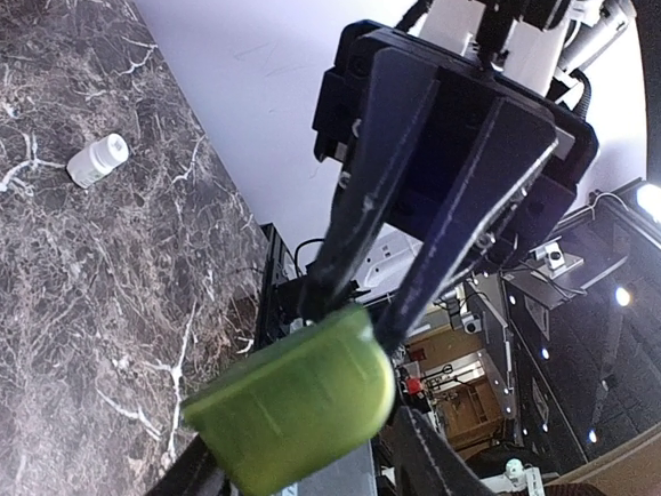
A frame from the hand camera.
Input: Along the approach vector, what's the offset from the TCP to the white bottle?
Output: The white bottle: 0.213 meters.
Input: Lateral offset, tool tip to the green container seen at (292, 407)?
Output: Approximately 0.005 meters to the left.
Input: Where's the white bottle relative to the claw, left or right?
Output: Going by the photo, left.
